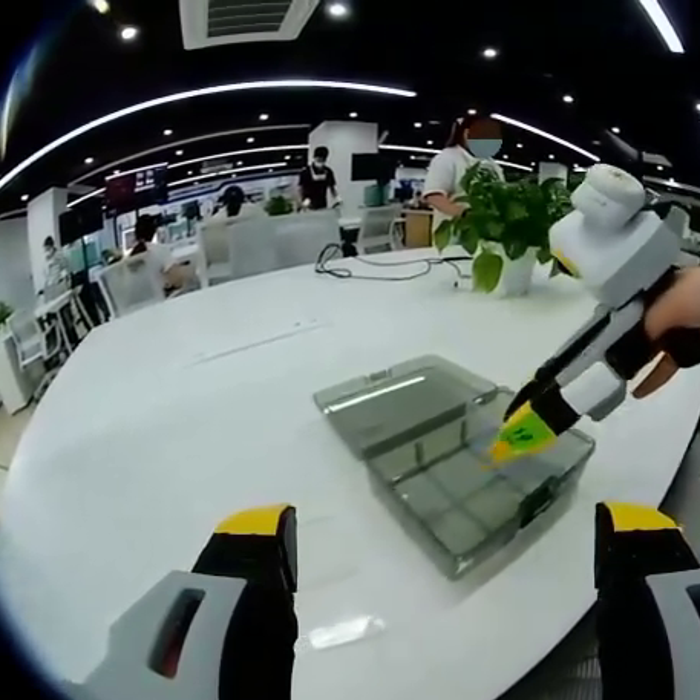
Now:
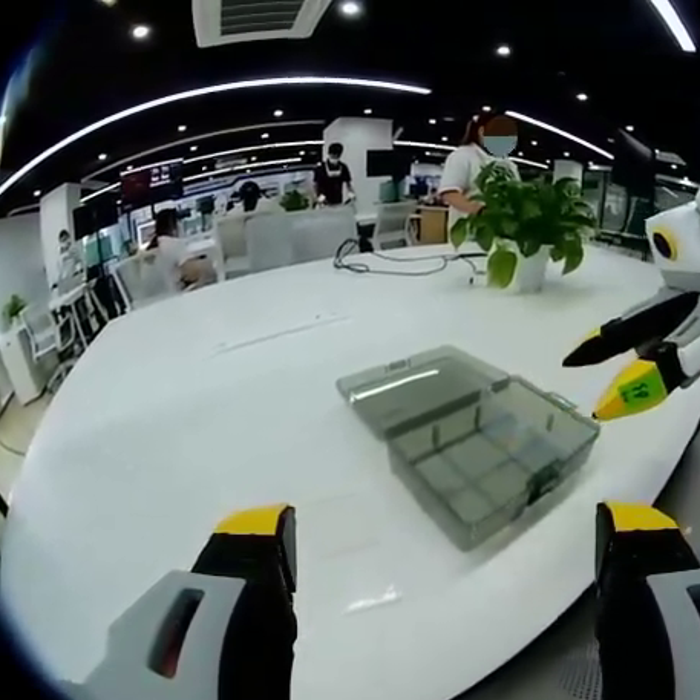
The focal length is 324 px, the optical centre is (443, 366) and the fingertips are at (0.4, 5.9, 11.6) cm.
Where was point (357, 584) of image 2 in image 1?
[338, 616]
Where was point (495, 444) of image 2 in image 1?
[483, 461]
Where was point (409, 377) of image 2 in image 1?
[391, 387]
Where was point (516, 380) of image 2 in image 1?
[504, 391]
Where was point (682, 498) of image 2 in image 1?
[683, 509]
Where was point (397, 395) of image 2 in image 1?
[378, 408]
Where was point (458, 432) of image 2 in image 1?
[443, 449]
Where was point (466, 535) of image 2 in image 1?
[452, 564]
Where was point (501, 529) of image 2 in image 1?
[491, 555]
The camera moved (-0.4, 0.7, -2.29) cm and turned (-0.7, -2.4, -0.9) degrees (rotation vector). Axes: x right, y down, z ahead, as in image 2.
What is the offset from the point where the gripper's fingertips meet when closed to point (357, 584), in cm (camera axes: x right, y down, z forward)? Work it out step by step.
Match in image 1: (338, 616)
Lens distortion: too large to triangulate
Depth ≈ 18.4 cm
Right of the camera ≈ -6.1 cm
Down from the camera ≈ 15.3 cm
From the fingertips = (right, down, depth) - fingertips = (-6.1, 15.3, 18.4) - (0.4, 5.9, 11.6) = (-6.5, 9.4, 6.8) cm
Between the fingers? no
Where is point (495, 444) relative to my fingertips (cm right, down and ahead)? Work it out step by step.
Match in image 1: (483, 461)
Lens distortion: small
Corrected for the turn = (483, 461) rotated by (0.7, 2.4, 0.9) degrees = (495, 458)
Disparity in y = 458 - 444 = 14 px
Pixels from centre = 458 - 366 = 92 px
Depth = (focal length × move down - pixels from centre × move ahead) / disparity = (324 × 0.7 - 92 × (-2.29)) / 14 = (226.8 - (-210.68)) / 14 = 437.48 / 14 = 31.2 cm
Right of the camera ≈ 5.2 cm
Down from the camera ≈ 7.8 cm
From the fingertips = (right, down, depth) - fingertips = (5.2, 7.8, 31.2) - (0.4, 5.9, 11.6) = (4.8, 1.9, 19.6) cm
Between the fingers? no
